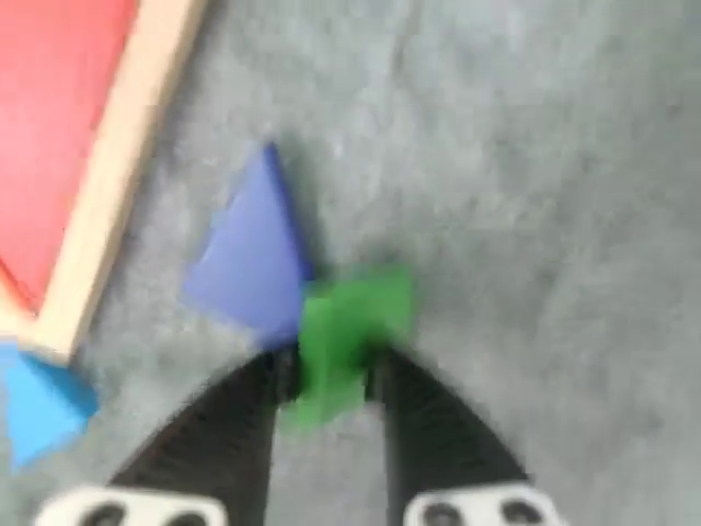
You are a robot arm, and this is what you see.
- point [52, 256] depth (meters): 0.12
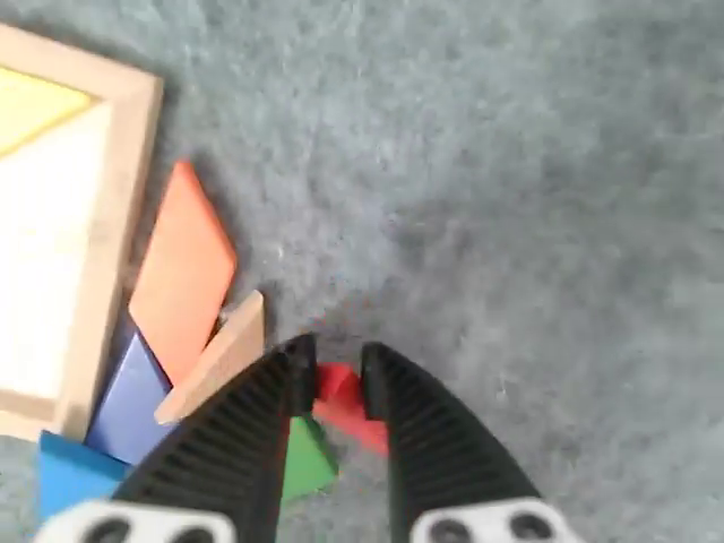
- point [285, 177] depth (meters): 0.15
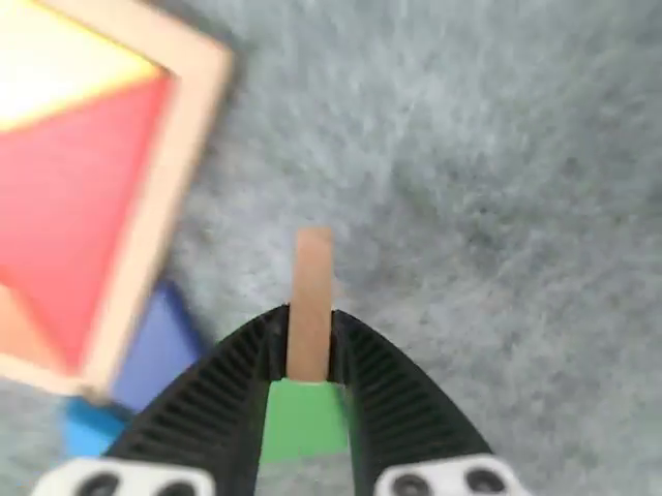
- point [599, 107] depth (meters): 0.12
